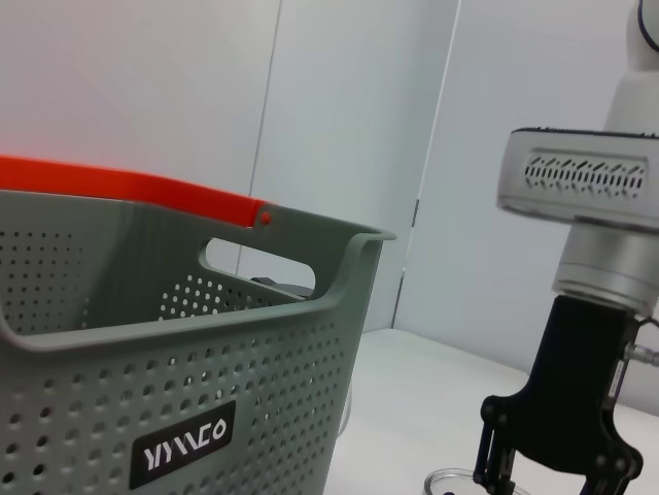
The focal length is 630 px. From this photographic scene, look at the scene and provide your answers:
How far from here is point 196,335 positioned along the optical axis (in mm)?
254

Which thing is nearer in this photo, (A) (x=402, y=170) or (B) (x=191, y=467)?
(B) (x=191, y=467)

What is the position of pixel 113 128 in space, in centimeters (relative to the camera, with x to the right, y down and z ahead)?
(-16.7, -9.8, 50.3)

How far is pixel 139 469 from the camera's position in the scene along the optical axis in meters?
0.248

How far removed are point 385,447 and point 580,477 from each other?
178 millimetres

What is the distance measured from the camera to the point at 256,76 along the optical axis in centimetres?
61.8

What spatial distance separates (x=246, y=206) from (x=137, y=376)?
10.43 inches

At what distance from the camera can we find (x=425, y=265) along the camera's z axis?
0.965 metres

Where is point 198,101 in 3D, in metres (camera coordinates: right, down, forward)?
(-0.112, -0.135, 0.566)

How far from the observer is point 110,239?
1.672ft

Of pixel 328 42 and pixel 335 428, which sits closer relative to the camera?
pixel 335 428

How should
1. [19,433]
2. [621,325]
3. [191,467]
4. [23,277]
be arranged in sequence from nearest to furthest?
[19,433] < [191,467] < [621,325] < [23,277]

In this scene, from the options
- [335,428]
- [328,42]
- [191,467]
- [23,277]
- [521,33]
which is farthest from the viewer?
[521,33]

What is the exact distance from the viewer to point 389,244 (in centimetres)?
93.0

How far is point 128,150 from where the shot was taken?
51.8cm

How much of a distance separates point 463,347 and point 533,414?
590mm

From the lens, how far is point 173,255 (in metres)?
0.514

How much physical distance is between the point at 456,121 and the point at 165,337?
77.8 cm

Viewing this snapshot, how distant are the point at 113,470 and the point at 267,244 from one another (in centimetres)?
25.5

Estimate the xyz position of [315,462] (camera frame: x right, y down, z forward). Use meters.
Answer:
(-0.004, 0.127, 0.380)

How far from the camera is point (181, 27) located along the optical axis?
0.534 m

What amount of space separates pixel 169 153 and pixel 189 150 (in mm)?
23

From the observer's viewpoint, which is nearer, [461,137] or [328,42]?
[328,42]
